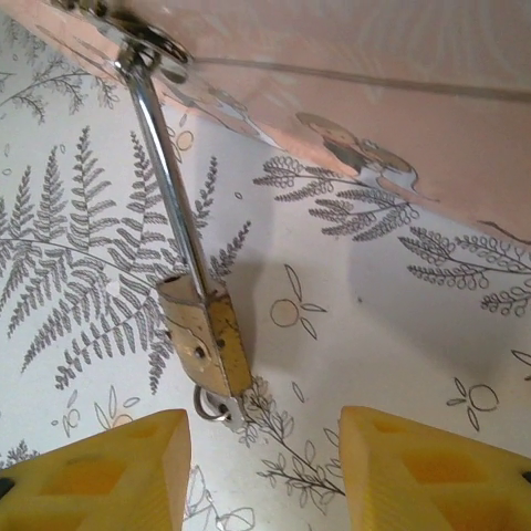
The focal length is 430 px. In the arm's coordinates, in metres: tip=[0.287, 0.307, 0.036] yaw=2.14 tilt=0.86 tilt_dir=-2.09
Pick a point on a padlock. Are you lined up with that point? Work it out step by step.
Padlock: at (207, 337)
Where the gripper would land if it went straight down: (304, 423)
Error right in the image ≈ -0.013 m
Error up in the image ≈ 0.020 m
Image right, in the arm's axes = (cos(yaw), sin(yaw)) = (cos(2.14), sin(2.14)) = (-0.539, 0.842)
Image up, in the arm's axes = (-sin(yaw), cos(yaw)) = (-0.842, -0.539)
Move = error right * image right + error up * image up = -0.013 * (-0.539, 0.842) + 0.020 * (-0.842, -0.539) = (-0.010, -0.022) m
Goal = tip + move = (0.287, 0.307) + (-0.010, -0.022) = (0.277, 0.285) m
Length of the move = sqrt((-0.010)^2 + (-0.022)^2) = 0.024 m
Lined up (within 0.02 m)? 0.024 >= 0.02, so no
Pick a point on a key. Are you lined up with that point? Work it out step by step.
Key: at (218, 408)
Where the gripper would land if it went straight down: (304, 423)
Error right in the image ≈ -0.025 m
Error up in the image ≈ 0.004 m
Image right, in the arm's axes = (cos(yaw), sin(yaw)) = (cos(2.14), sin(2.14)) = (-0.539, 0.842)
Image up, in the arm's axes = (-sin(yaw), cos(yaw)) = (-0.842, -0.539)
Move = error right * image right + error up * image up = -0.025 * (-0.539, 0.842) + 0.004 * (-0.842, -0.539) = (0.010, -0.023) m
Goal = tip + move = (0.287, 0.307) + (0.010, -0.023) = (0.297, 0.284) m
Length of the move = sqrt(0.010^2 + (-0.023)^2) = 0.025 m
Lined up (within 0.02 m)? 0.025 >= 0.02, so no
